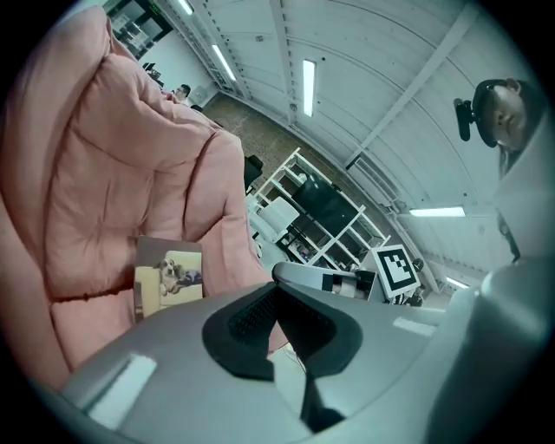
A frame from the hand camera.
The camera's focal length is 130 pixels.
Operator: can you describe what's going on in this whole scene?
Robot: it's a wide fisheye view from a gripper in a big indoor space, with a puffy pink armchair on the left that has a picture-like item resting on it. behind it there are white frames or racks, and long lights hang from a pale ceiling. a person wearing a dark cap is at the right edge, and someone else is partly visible in the background.
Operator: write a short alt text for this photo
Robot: a fisheye gripper view of a pink cushioned armchair in a workshop-like room.
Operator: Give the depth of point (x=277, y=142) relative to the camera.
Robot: 362 centimeters
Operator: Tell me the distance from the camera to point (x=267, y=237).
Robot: 161 centimeters
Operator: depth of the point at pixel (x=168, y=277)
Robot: 24 centimeters
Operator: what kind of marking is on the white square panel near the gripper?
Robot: a black and white blocky marker pattern
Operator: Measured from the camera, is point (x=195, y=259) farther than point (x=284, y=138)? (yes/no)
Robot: no
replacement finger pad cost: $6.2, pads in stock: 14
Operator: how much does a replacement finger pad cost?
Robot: $6.2
